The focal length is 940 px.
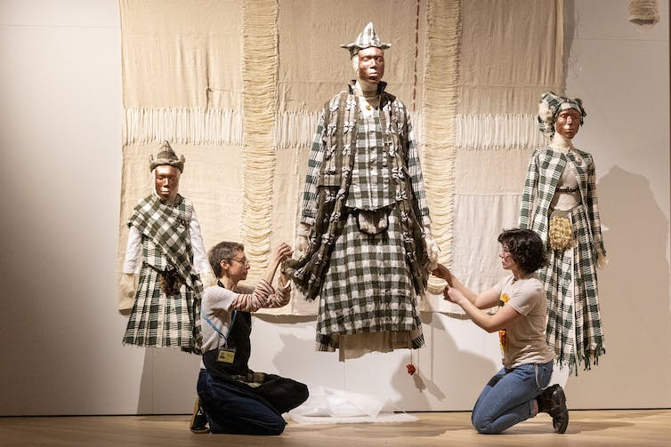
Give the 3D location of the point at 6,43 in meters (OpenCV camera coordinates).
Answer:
(-1.80, -0.98, 5.12)

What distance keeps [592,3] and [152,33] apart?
8.26 feet

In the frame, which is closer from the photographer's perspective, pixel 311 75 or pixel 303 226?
pixel 303 226

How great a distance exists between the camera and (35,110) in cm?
512

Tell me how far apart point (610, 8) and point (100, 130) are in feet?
9.80

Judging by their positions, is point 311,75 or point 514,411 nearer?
point 514,411

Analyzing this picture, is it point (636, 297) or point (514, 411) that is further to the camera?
point (636, 297)

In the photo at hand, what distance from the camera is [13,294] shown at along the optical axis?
5.09 metres

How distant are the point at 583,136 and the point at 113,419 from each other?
9.99 feet

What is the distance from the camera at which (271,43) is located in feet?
17.0

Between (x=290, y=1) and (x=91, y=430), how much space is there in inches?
99.3

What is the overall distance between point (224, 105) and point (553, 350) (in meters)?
2.20

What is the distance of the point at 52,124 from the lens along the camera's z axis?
512 centimetres

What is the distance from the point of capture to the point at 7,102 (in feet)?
16.8

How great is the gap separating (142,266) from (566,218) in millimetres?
2166

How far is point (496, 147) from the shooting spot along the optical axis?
17.5 feet

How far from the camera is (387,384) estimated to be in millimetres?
5227

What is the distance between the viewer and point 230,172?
17.0 ft

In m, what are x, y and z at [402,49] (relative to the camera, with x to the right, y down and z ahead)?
(0.38, -0.98, 5.27)

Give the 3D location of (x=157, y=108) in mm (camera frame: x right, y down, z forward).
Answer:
(-976, -628, 5125)

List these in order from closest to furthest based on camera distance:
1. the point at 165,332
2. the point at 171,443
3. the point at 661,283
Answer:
the point at 171,443 → the point at 165,332 → the point at 661,283

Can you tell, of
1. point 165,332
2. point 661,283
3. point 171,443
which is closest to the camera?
point 171,443

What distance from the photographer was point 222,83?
518 centimetres
